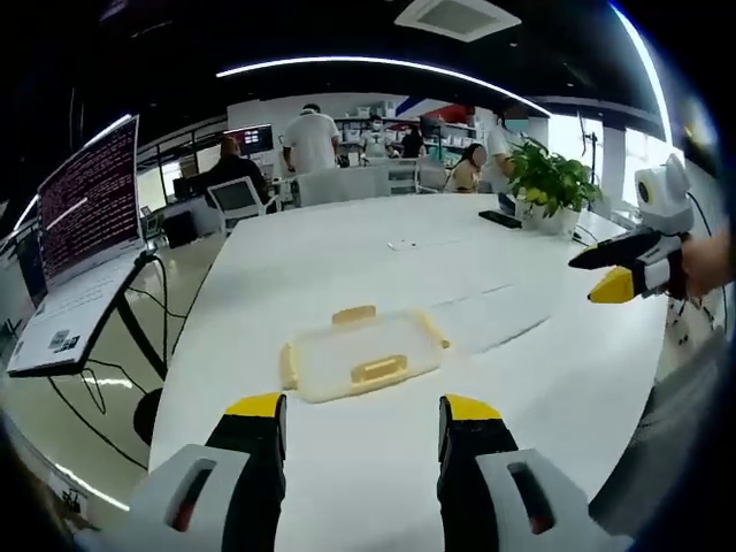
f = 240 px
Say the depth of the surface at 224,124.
about 3849 mm
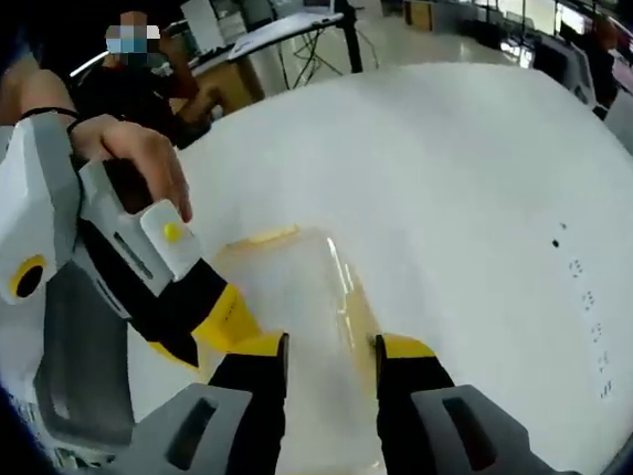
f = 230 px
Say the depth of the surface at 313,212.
about 260 mm
